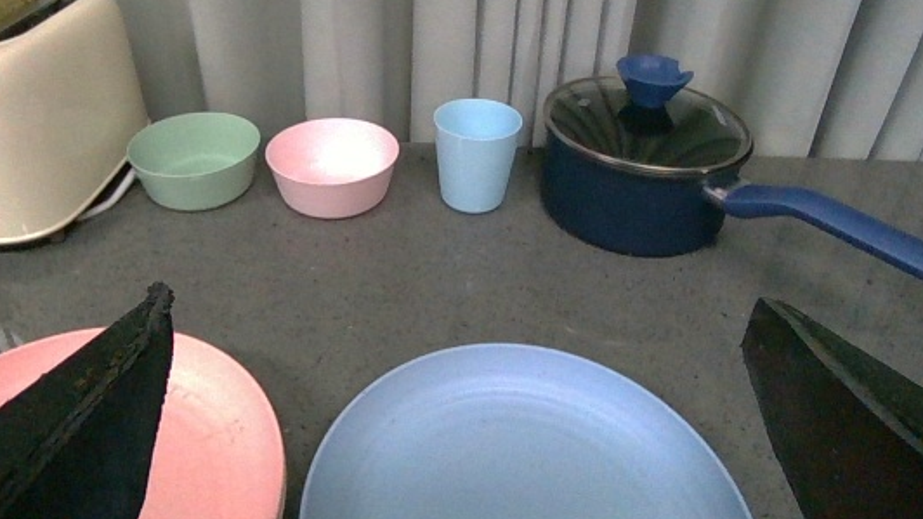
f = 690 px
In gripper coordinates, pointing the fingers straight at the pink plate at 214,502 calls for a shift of 106 mm left and 269 mm down.
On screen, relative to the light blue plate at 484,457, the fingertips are higher.
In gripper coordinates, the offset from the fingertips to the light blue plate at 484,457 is 41 mm right, 273 mm down and 181 mm forward.
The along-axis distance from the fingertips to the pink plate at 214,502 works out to 149 mm.
